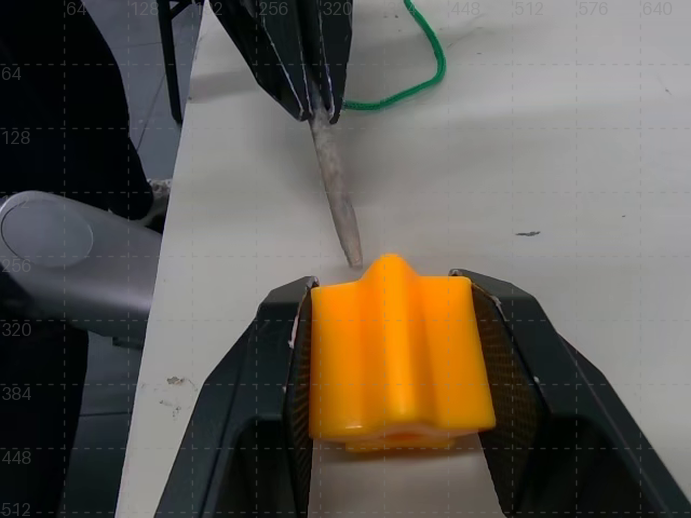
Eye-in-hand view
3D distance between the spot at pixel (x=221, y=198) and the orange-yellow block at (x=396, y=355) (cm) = 8
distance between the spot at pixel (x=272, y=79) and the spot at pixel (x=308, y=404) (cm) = 7
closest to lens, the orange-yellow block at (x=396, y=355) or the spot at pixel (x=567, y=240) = orange-yellow block at (x=396, y=355)
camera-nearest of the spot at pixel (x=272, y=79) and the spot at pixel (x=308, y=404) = spot at pixel (x=308, y=404)
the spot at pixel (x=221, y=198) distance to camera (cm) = 13
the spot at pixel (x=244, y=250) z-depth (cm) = 12
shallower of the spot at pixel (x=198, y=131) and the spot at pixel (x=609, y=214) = spot at pixel (x=609, y=214)
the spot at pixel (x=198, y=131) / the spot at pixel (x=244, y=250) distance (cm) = 6
